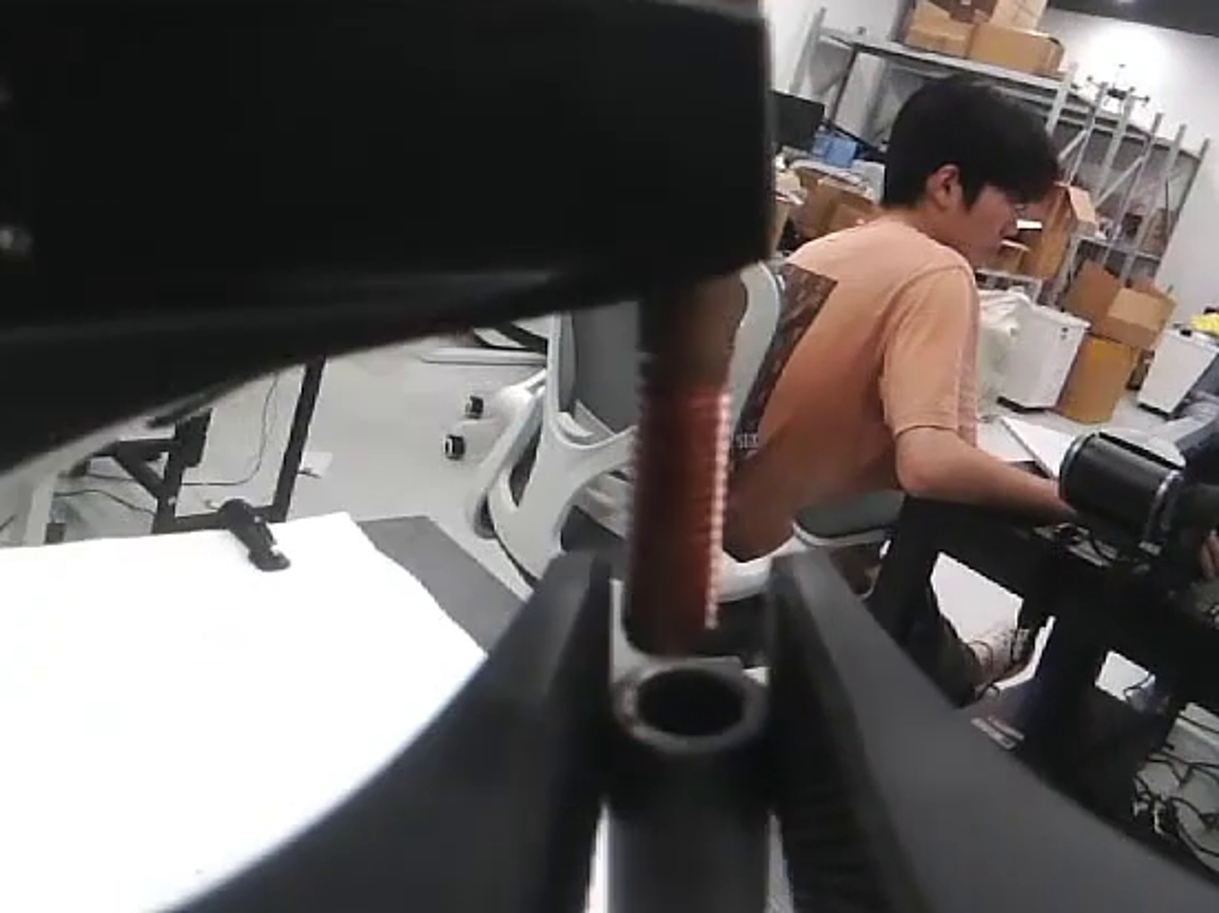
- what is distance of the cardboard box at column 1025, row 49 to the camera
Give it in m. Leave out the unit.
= 6.37
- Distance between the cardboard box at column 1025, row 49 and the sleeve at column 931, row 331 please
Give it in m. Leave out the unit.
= 5.48
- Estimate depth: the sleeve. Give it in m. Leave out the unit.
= 1.41
